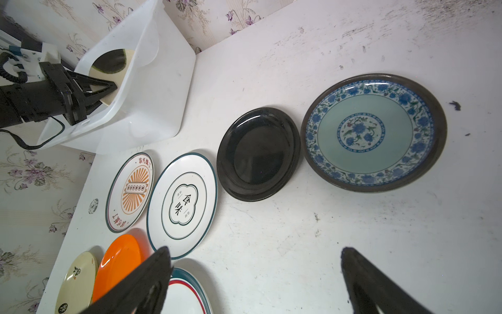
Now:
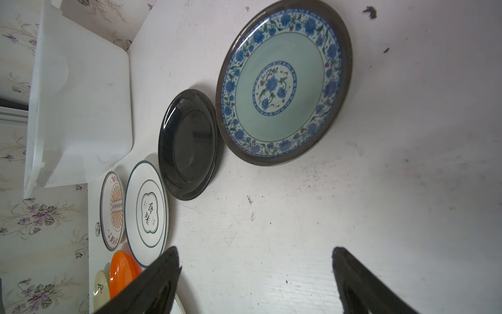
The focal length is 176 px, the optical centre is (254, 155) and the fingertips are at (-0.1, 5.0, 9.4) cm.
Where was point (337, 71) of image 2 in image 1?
[427, 137]
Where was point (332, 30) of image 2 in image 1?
[427, 107]
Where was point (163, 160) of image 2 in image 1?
[224, 157]
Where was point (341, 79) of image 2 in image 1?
[433, 143]
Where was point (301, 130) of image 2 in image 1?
[386, 171]
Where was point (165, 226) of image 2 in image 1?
[207, 221]
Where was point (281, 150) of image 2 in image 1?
[364, 181]
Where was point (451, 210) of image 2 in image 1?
out of view
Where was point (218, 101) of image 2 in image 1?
[304, 126]
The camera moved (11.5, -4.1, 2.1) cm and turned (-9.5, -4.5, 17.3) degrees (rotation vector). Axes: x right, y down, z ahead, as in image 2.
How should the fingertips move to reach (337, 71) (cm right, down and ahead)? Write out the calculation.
Same point in image 1: (427, 137)
Lens distortion: small
With the camera's turn undone = (427, 137) rotated by (9.5, 4.5, -17.3) degrees = (448, 43)
Parallax in x = 448 - 337 = 111 px
Pixels from centre = 448 - 254 = 194 px
Depth = (focal length * move right - pixels from centre * move ahead) / parallax = (176 * 11.5 - 194 * 2.1) / 111 = (2024 - 407.4) / 111 = 1616.6 / 111 = 14.6 cm
Right of the camera ~ 6.9 cm
Down from the camera ~ -6.5 cm
From the fingertips = (right, down, depth) - fingertips = (6.9, -6.5, 14.6) - (-0.1, 5.0, 9.4) = (7.0, -11.5, 5.2) cm
Is that point where the fingertips would close? no
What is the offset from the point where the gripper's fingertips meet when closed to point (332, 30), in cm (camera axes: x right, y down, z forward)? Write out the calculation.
Same point in image 1: (427, 107)
Lens distortion: small
With the camera's turn undone = (427, 107) rotated by (9.5, 4.5, -17.3) degrees = (443, 6)
Parallax in x = 443 - 332 = 111 px
Pixels from centre = 443 - 254 = 189 px
Depth = (focal length * move right - pixels from centre * move ahead) / parallax = (176 * 11.5 - 189 * 2.1) / 111 = (2024 - 396.9) / 111 = 1627.1 / 111 = 14.7 cm
Right of the camera ~ 6.5 cm
Down from the camera ~ -9.8 cm
From the fingertips = (right, down, depth) - fingertips = (6.5, -9.8, 14.7) - (-0.1, 5.0, 9.4) = (6.6, -14.8, 5.3) cm
Is that point where the fingertips would close? no
